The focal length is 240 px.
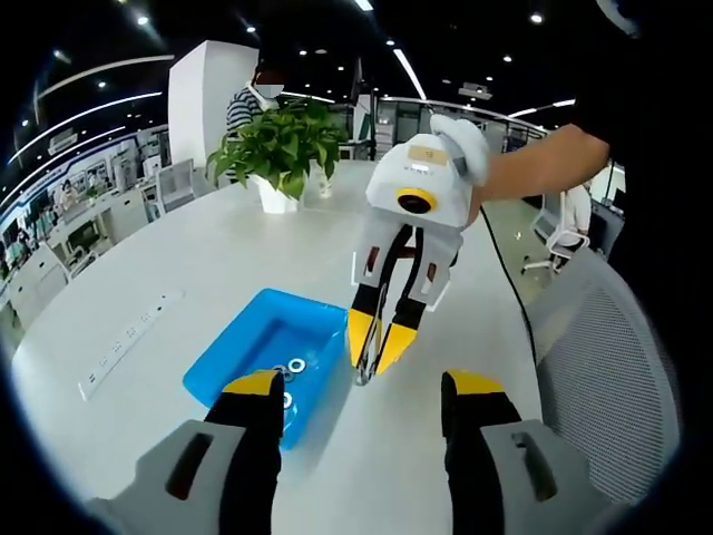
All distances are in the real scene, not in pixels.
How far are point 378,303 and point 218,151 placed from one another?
0.623 meters

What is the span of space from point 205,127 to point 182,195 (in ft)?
3.318

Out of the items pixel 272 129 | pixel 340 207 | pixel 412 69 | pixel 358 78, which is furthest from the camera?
pixel 412 69

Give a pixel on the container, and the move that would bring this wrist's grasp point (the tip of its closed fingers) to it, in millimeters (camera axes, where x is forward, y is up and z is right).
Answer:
(262, 341), offset (156, -35, -129)

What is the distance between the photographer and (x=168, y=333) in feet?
0.851

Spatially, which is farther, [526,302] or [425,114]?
[425,114]

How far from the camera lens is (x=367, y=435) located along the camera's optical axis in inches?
7.32

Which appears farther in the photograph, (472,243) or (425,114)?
(425,114)

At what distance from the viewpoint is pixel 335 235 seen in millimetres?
537

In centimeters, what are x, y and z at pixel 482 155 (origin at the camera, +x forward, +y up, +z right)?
(12.8, 7.5, 8.1)

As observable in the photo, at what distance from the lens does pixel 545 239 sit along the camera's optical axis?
1.476 metres

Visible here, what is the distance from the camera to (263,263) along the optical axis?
1.417ft

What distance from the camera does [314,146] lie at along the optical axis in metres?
0.537

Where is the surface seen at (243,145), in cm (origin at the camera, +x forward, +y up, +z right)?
(49.3, 31.7, -30.3)

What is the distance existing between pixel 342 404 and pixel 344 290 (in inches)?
7.55

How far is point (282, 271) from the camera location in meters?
0.413

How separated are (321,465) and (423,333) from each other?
8.20 inches

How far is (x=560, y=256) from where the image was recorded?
5.038ft
